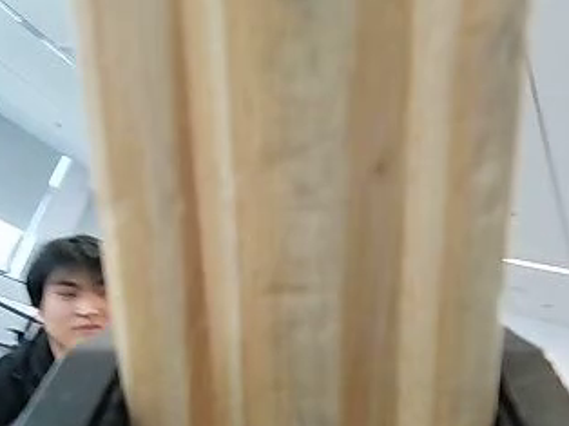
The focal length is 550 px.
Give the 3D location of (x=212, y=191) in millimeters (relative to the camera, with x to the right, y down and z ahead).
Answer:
(-8, -2, 63)

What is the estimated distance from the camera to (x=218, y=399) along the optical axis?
64mm

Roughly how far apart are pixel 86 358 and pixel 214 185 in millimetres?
31

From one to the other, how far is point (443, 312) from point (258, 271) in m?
0.021

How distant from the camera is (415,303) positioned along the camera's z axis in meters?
0.061

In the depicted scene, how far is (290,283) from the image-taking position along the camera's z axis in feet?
0.202

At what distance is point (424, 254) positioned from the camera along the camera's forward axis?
0.060 metres

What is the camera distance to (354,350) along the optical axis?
0.202 feet

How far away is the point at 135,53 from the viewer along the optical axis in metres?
0.063

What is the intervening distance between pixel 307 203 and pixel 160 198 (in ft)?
0.056

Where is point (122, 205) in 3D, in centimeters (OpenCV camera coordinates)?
(-1.9, -0.1, 6.5)

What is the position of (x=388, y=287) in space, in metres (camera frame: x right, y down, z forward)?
(0.012, 0.008, 0.061)

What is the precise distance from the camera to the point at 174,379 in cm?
6.5

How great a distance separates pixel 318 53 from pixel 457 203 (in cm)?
2.2

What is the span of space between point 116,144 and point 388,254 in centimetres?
3.3

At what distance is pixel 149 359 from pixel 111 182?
22mm

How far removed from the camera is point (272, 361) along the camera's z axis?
63mm

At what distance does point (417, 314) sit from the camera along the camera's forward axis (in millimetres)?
61
